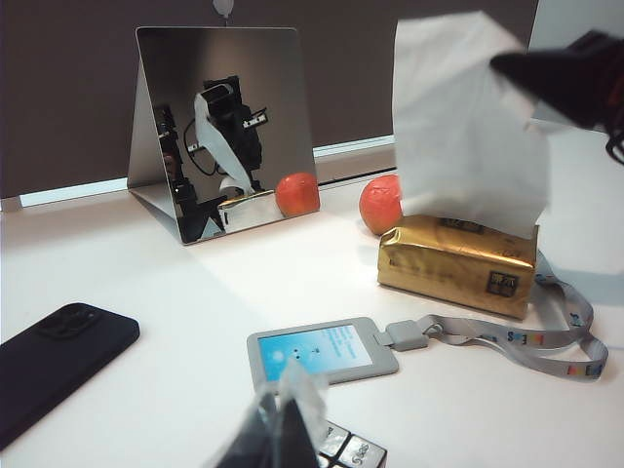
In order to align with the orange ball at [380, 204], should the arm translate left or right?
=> With the gripper as reference, the orange ball at [380, 204] sits to the right.
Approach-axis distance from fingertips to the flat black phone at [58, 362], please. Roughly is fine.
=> To be level with the flat black phone at [58, 362], the gripper must still advance 169 millimeters.
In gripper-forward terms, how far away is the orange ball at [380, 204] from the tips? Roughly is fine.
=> The forward distance from the fingertips along the gripper's axis to the orange ball at [380, 204] is 397 millimeters.
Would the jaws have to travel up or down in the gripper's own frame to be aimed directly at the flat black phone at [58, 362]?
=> For pointing at the flat black phone at [58, 362], the required vertical shift in the end effector's frame is down.
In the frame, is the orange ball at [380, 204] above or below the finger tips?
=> The orange ball at [380, 204] appears above the finger tips in the frame.
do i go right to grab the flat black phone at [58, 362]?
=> No.
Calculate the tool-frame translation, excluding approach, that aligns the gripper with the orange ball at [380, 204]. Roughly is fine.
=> To center the orange ball at [380, 204] on the tool axis, the gripper moves 75 millimeters to the right and 136 millimeters down.
